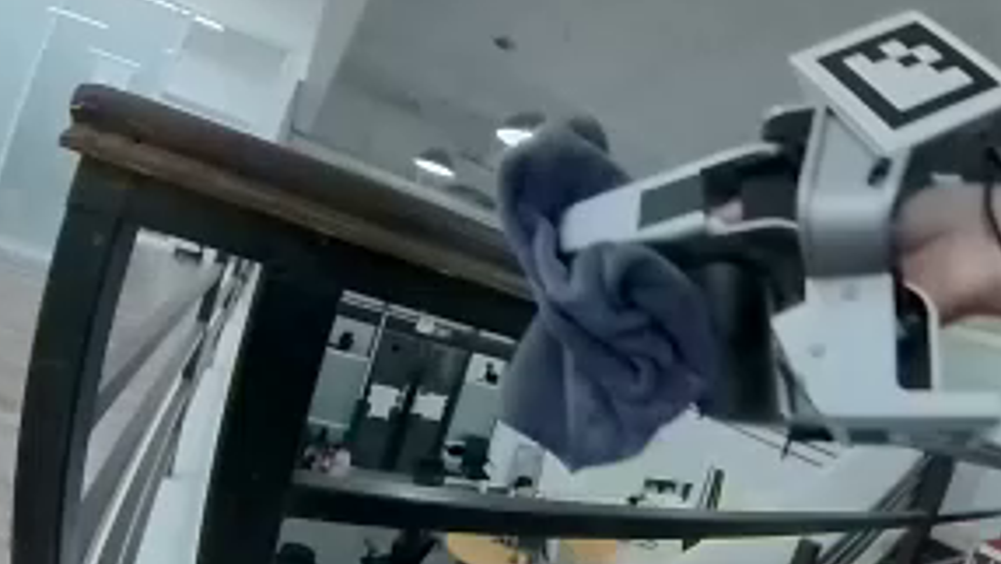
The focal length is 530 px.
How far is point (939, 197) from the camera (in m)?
0.18
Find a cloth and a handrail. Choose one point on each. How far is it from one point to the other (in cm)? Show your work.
Cloth: at (607, 327), depth: about 20.8 cm
Handrail: at (281, 162), depth: about 34.5 cm
Gap across the image: about 24.7 cm
Depth gap = 34.5 - 20.8 = 13.7 cm
Total distance = sqrt(gap across the image^2 + depth gap^2) = sqrt(24.7^2 + 13.7^2) = 28.2 cm
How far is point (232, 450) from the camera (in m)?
0.35
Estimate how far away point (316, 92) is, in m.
4.65
